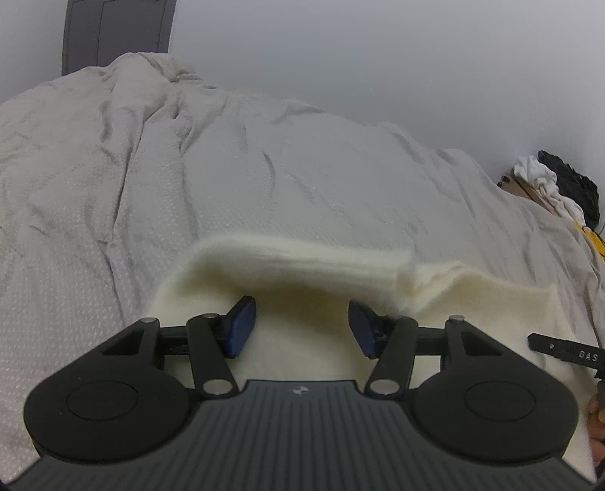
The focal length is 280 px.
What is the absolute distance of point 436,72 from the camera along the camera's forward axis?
85.8cm

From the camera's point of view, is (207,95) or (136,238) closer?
(136,238)

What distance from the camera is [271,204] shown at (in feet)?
0.99

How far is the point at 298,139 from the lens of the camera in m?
0.47

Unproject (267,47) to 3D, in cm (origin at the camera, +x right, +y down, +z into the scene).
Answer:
(-16.3, -74.2, 91.3)

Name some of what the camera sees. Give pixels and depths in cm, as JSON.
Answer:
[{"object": "plain pale wall", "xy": [378, 56], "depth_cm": 87.2}, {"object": "rumpled grey bedspread", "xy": [265, 181], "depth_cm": 33.6}]

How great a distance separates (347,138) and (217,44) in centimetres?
83.7

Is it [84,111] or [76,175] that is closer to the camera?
[76,175]

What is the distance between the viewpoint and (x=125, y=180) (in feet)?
0.87

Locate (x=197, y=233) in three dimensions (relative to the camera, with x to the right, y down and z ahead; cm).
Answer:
(-10.1, -0.4, 24.2)

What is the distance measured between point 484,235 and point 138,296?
0.48 meters

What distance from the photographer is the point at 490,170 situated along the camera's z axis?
105.2cm

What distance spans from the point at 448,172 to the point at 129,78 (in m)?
0.70

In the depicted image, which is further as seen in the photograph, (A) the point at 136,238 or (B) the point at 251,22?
(B) the point at 251,22

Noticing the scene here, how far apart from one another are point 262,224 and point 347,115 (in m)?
0.92

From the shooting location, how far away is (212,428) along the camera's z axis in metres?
0.05

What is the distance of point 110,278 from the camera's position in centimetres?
18.0

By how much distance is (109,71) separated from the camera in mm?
476
